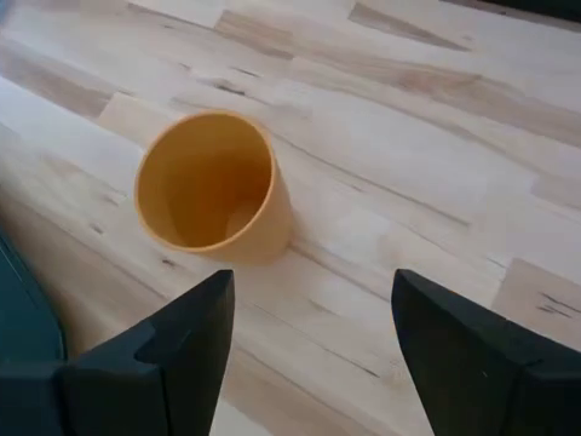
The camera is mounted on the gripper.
Depth comparison between point (x=160, y=176) and point (x=27, y=153): which is farther?

point (x=27, y=153)

From point (x=357, y=124), how far is point (x=27, y=153), in cm? Just the number.

32

How far apart are point (x=559, y=167) and point (x=160, y=176) in real space, point to point, in cm? Just the number.

26

I need the actual distance from point (x=68, y=175) to point (x=288, y=126), not the on-screen one. I need it in cm. Just the number.

21

